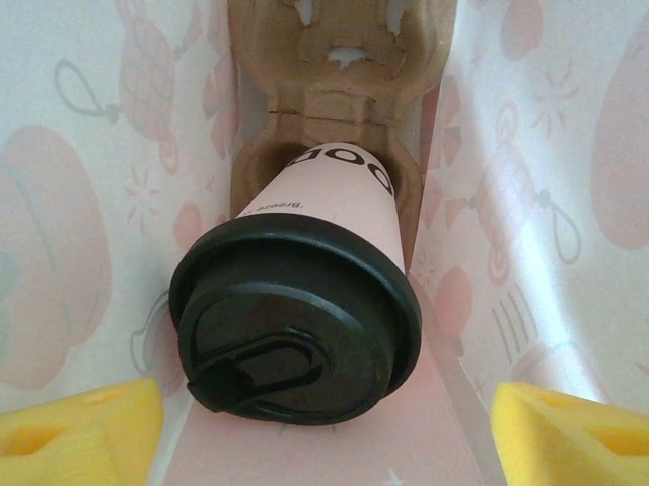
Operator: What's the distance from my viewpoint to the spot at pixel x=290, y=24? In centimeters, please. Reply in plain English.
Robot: The spot at pixel x=290, y=24 sits about 21.7cm away.
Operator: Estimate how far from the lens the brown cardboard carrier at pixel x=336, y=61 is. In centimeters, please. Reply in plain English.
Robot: 23.4cm, roughly.
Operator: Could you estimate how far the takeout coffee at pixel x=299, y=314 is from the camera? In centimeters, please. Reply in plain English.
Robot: Maybe 11.8cm.
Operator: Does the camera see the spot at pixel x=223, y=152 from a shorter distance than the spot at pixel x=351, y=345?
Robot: Nope
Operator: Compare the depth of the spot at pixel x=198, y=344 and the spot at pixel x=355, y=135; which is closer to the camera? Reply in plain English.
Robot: The spot at pixel x=198, y=344 is closest.
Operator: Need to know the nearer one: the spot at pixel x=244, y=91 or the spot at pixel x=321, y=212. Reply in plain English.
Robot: Going with the spot at pixel x=321, y=212.
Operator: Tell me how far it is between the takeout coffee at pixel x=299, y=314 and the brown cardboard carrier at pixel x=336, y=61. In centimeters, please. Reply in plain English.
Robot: About 17.4cm.
